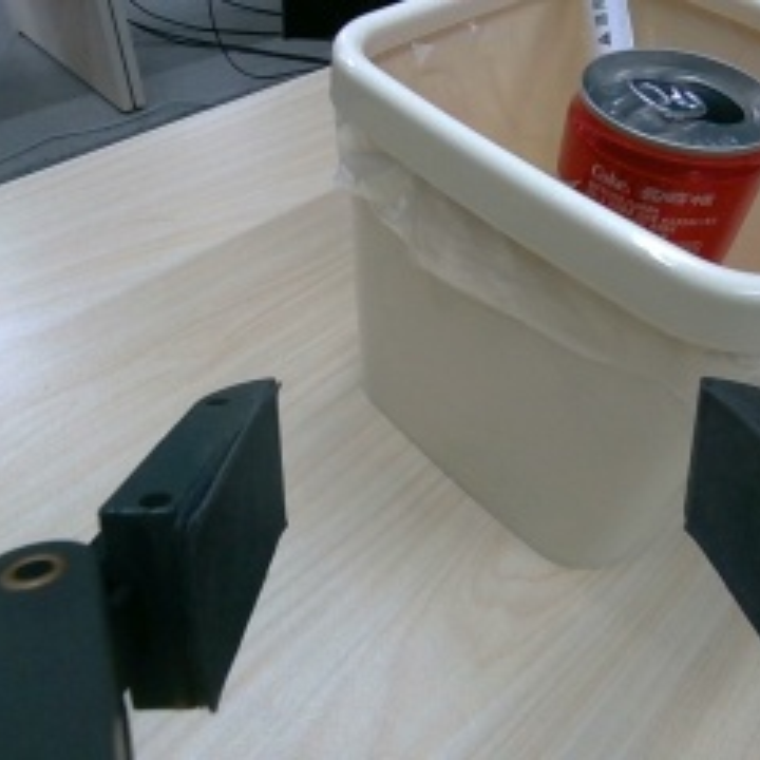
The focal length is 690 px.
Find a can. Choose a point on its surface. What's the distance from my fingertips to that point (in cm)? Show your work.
Where the fingertips would meet: pixel (495, 426), depth ~ 11.4 cm
Can: pixel (676, 118), depth ~ 17.5 cm
Ahead = object depth - fingertip depth = 17.5 - 11.4 = 6.1 cm
Right of the fingertips ~ 5.1 cm
Down from the fingertips ~ -7.4 cm
Distance = sqrt(ahead**2 + right**2 + down**2) = sqrt(6.1**2 + 5.1**2 + (-7.4)**2) = 10.9 cm
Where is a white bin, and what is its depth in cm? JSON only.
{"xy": [546, 324], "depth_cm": 18.0}
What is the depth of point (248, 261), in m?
0.35
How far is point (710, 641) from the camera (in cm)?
24.6
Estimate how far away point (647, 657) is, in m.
0.24
